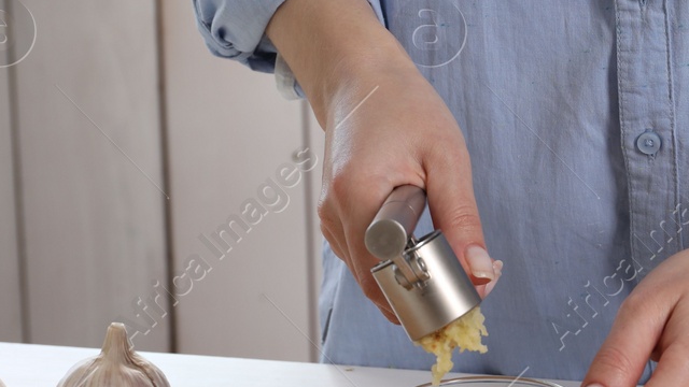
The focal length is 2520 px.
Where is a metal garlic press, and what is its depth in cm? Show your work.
Position in the image: (418, 267)
Edges: (390, 192), (441, 327)
Span in pixels = sqrt((441 - 390)^2 + (327 - 192)^2) = 144 px
Real span ≈ 6.2 cm
Depth = focal length * real span / span in pixels = 2520 * 6.2 / 144 = 108.5 cm
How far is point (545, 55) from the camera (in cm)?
128.6
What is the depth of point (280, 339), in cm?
233.3
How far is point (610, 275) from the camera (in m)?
1.308
